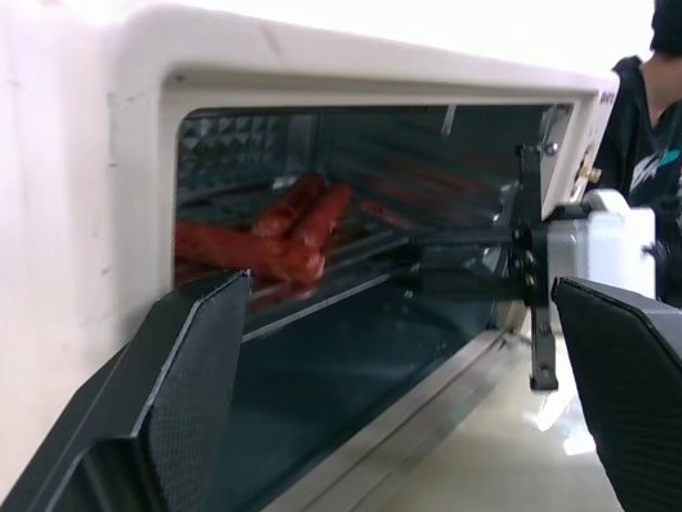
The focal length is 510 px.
I need to know if the spot at (75, 236) is closer than 7 in to the camera. yes
Need depth of the spot at (415, 426) from the camera. 10.9 in
How far is the spot at (339, 418) from where the picture was taken? 10.8 in
I'd like the distance from the camera to the spot at (427, 250). 11.1 in
How far from the camera would you say the spot at (441, 321) is? 14.7 in
